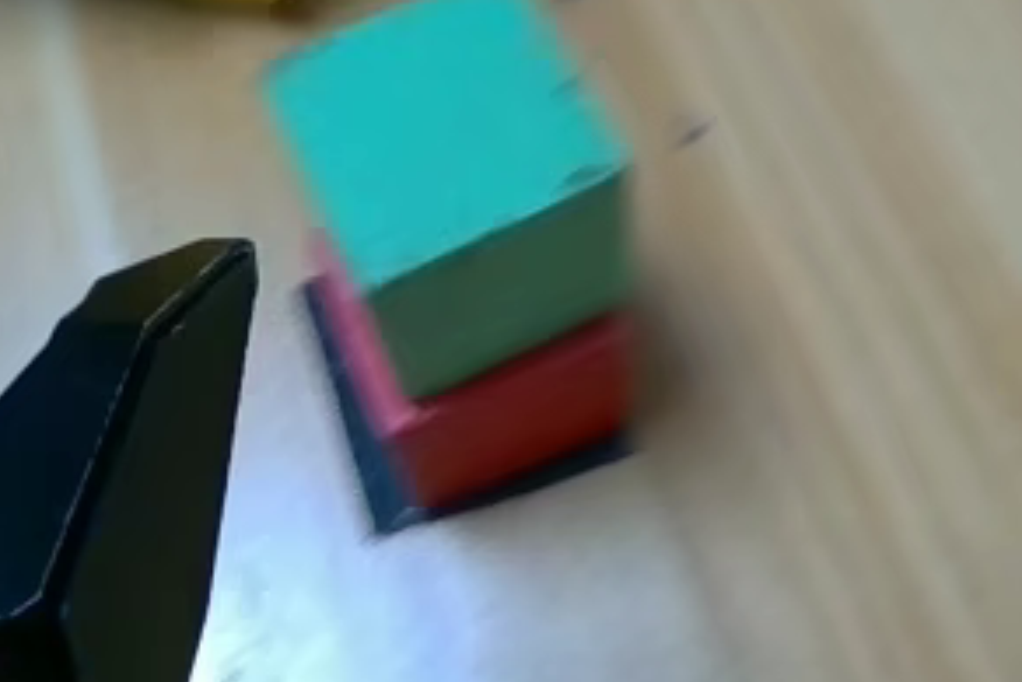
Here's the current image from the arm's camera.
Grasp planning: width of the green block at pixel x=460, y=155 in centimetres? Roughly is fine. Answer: ~4 cm
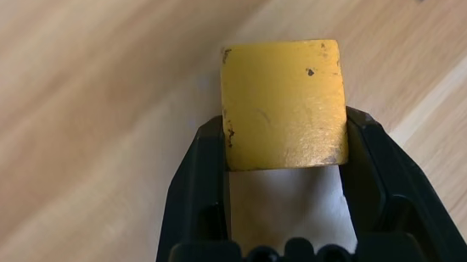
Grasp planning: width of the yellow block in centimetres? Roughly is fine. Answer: ~4 cm
